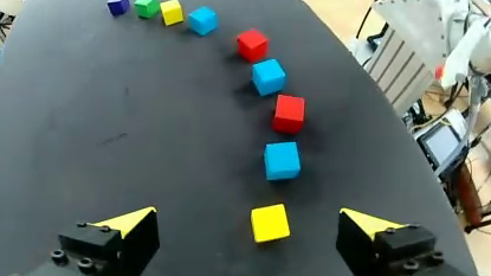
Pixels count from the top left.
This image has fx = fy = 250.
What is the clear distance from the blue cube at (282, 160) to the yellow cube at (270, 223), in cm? 3.1
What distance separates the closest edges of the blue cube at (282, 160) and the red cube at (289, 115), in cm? 2.5
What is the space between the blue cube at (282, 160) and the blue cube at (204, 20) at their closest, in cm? 20.9
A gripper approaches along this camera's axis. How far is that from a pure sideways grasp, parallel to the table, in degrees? 65
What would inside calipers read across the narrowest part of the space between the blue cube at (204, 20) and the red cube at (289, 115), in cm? 16.4
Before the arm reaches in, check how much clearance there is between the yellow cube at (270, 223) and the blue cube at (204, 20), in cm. 26.4
